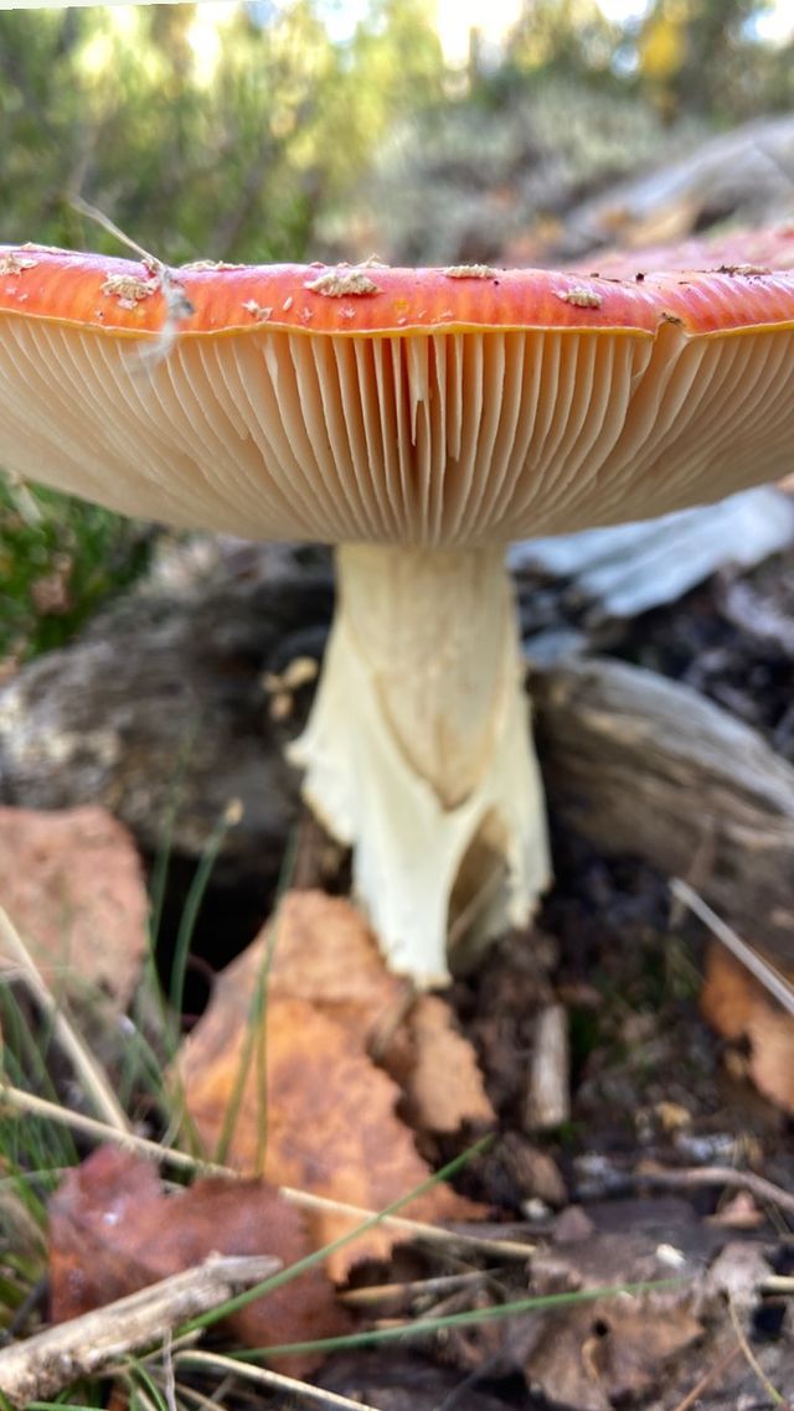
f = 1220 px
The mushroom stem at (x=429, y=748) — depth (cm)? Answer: 27.7 cm.
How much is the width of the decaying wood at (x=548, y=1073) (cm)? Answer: 0.8 cm.
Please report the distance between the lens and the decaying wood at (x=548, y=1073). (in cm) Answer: 26.0 cm.
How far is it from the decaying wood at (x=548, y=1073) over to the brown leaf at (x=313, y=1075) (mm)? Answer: 53 mm.
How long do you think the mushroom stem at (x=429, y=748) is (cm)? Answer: 9.7 cm.
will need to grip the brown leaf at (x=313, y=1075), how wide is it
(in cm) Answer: 4.5 cm.
